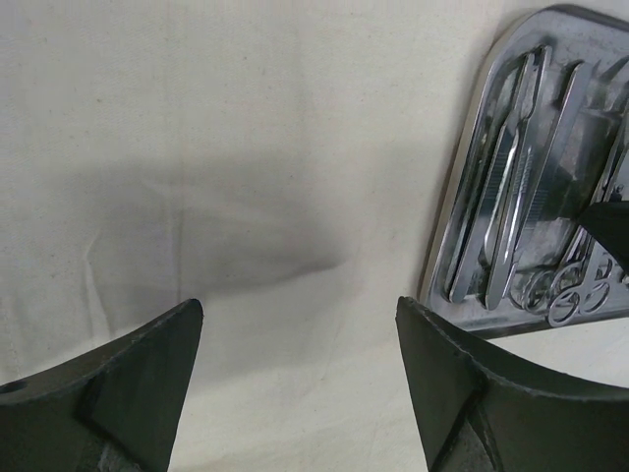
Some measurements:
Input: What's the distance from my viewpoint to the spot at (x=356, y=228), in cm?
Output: 17.0
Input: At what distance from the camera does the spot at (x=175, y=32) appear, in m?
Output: 0.118
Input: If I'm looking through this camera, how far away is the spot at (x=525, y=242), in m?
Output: 0.209
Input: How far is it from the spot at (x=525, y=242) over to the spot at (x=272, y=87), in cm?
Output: 15.9
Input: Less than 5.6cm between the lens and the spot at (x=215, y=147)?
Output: nope
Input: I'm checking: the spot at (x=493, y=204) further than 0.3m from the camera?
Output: nope
